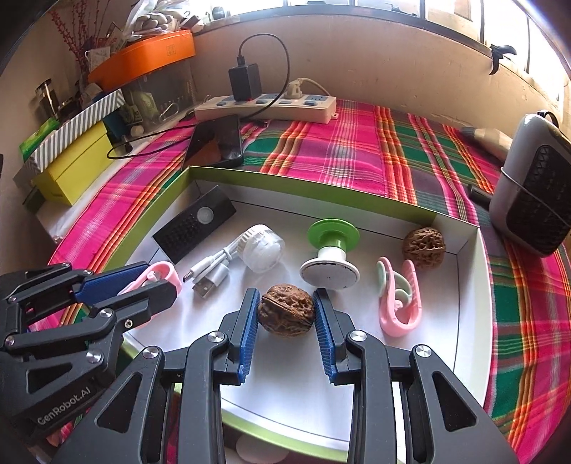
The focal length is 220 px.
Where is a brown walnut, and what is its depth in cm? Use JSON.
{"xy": [285, 308], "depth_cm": 10.4}
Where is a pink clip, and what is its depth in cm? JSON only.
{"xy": [162, 273], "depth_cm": 12.7}
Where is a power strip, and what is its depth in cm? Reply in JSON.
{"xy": [277, 109], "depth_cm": 29.6}
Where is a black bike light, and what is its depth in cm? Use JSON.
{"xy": [194, 228], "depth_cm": 15.1}
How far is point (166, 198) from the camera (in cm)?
16.2
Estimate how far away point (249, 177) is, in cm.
16.3
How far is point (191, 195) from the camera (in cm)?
18.9
